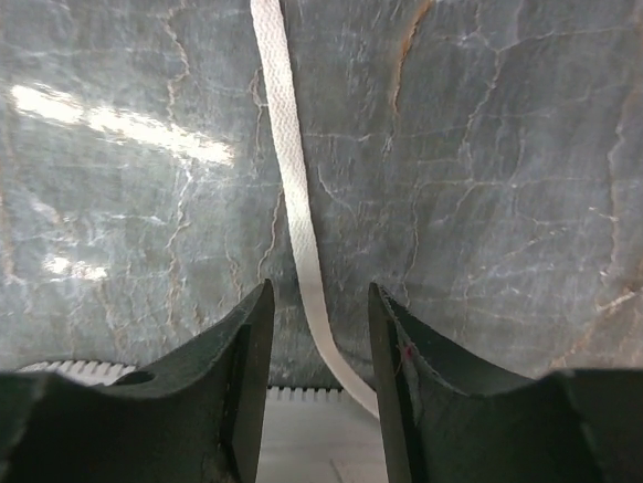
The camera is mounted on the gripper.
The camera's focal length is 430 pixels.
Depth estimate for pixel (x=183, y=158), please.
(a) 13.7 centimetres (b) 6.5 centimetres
(a) 13.7 centimetres
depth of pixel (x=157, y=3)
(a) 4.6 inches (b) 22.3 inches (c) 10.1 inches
(a) 4.6 inches
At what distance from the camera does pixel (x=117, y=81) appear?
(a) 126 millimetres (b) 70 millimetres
(a) 126 millimetres
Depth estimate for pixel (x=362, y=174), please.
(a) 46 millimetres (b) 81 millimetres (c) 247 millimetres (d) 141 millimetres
(d) 141 millimetres
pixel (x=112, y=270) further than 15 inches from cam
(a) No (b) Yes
(a) No
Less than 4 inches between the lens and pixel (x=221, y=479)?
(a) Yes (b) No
(a) Yes
